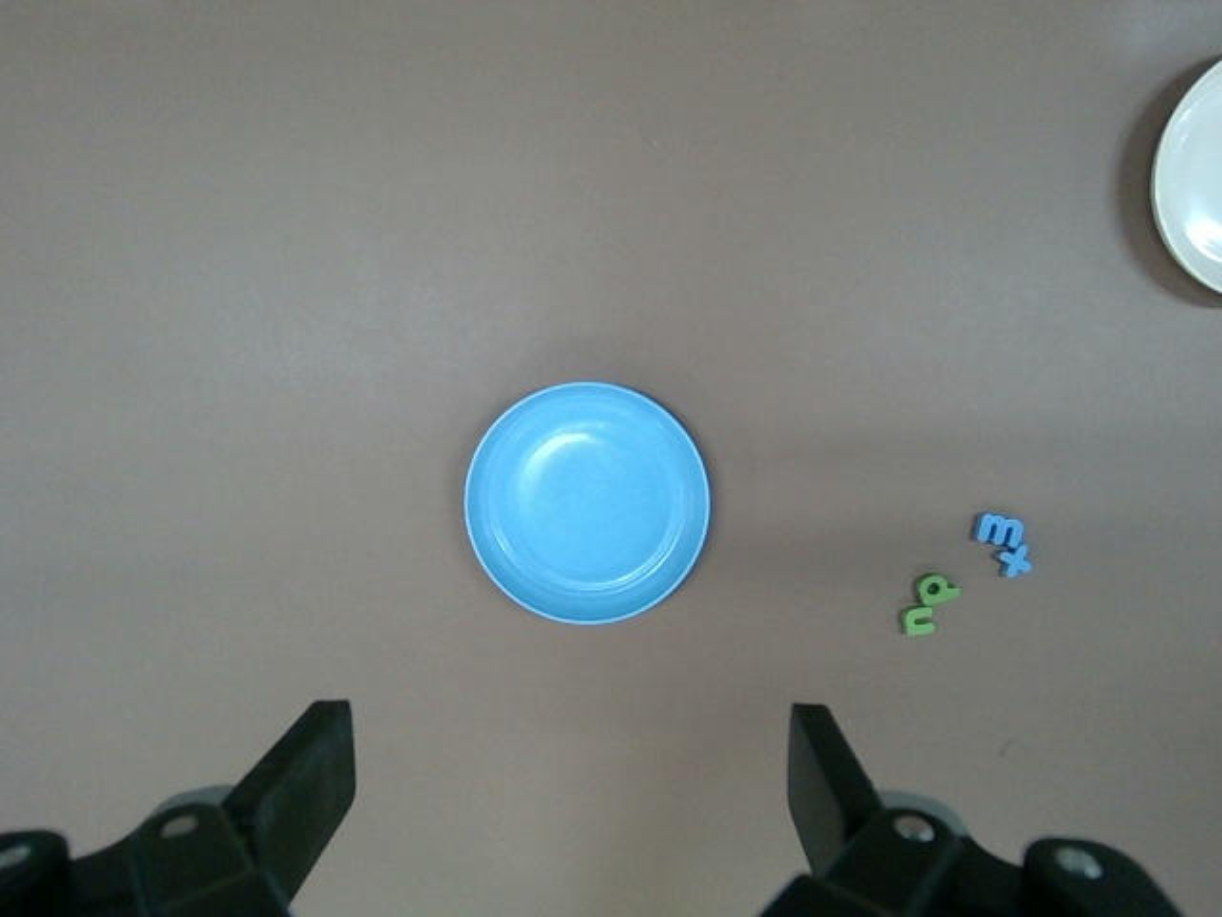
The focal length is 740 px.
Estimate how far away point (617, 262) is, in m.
0.60
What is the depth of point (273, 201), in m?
0.60
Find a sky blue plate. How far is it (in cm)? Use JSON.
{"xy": [587, 501], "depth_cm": 62.2}
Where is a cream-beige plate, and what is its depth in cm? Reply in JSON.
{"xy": [1192, 180], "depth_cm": 57.5}
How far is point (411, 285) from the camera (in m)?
0.61
